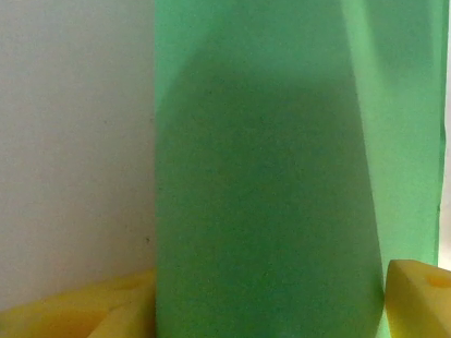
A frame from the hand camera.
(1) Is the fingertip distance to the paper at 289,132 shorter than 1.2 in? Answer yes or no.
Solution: No.
